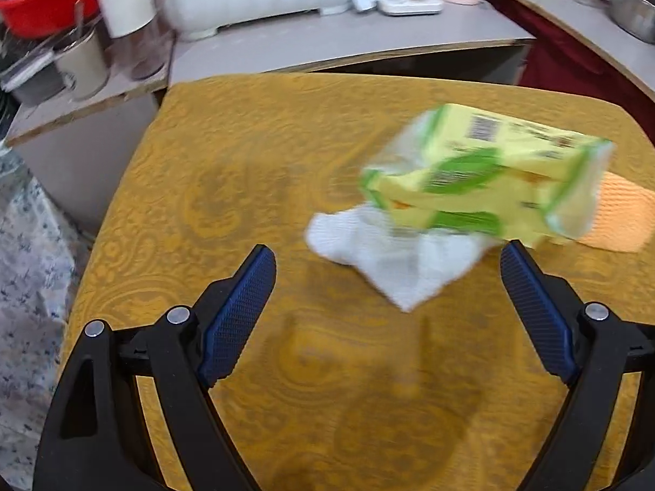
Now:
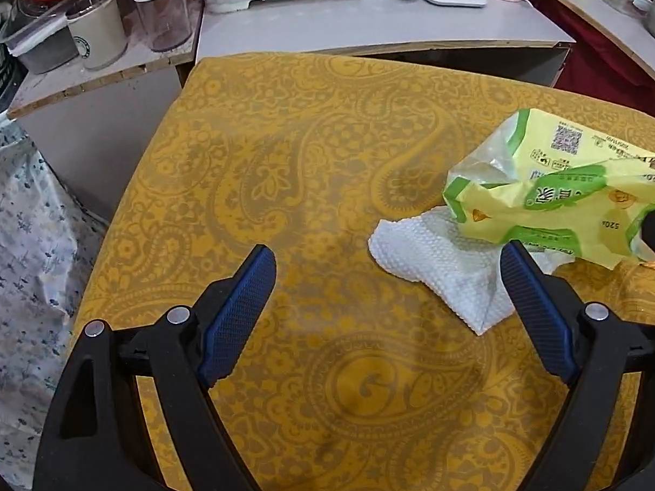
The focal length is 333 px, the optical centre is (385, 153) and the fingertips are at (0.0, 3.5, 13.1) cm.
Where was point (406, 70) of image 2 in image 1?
[350, 81]
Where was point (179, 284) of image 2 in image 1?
[154, 275]
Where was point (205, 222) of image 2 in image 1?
[175, 223]
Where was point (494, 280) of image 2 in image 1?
[414, 261]
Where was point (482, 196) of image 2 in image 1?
[393, 184]
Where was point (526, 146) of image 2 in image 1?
[442, 137]
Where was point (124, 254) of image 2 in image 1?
[110, 254]
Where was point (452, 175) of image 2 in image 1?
[368, 168]
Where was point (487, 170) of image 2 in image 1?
[400, 162]
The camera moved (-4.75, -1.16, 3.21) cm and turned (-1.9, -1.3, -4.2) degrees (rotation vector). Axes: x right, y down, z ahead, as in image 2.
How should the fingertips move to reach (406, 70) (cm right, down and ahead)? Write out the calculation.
In image 1: (350, 81)
Lens distortion: small
Without the rotation = (350, 81) rotated by (1.9, 1.3, 4.2) degrees = (363, 67)
Disparity in x = 363 - 406 = -43 px
Pixels from centre = 363 - 385 = -22 px
Depth = (focal length · move right - pixels from centre · move ahead) / disparity = (333 · (-4.75) - (-22) · 3.21) / (-43) = (-1581.75 - (-70.62)) / (-43) = -1511.13 / (-43) = 35.1 cm
Right of the camera ≈ 2.2 cm
Down from the camera ≈ -8.9 cm
From the fingertips = (right, down, depth) - fingertips = (2.2, -8.9, 35.1) - (0.0, 3.5, 13.1) = (2.2, -12.4, 22.0) cm
Would the fingertips close on that exact spot? no
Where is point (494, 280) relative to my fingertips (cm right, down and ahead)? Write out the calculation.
In image 1: (414, 261)
Lens distortion: too large to triangulate
Depth ≈ 18.6 cm
Right of the camera ≈ 6.7 cm
Down from the camera ≈ 7.8 cm
From the fingertips = (right, down, depth) - fingertips = (6.7, 7.8, 18.6) - (0.0, 3.5, 13.1) = (6.7, 4.3, 5.5) cm
Would the fingertips close on that exact spot? no
